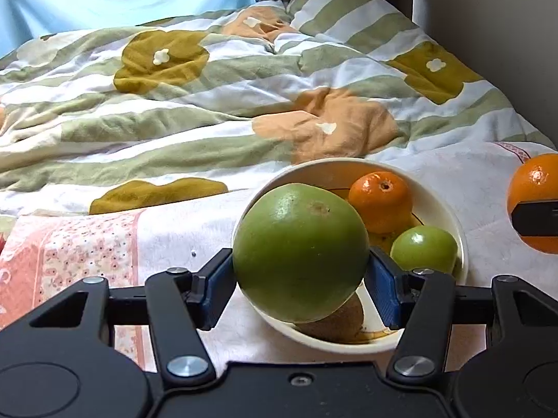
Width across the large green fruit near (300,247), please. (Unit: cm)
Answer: 4.5 centimetres
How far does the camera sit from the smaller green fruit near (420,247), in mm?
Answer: 279 millimetres
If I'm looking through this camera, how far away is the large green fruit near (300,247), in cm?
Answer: 11.9 centimetres
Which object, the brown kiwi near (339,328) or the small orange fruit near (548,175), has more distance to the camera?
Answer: The brown kiwi
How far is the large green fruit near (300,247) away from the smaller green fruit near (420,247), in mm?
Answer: 188 millimetres
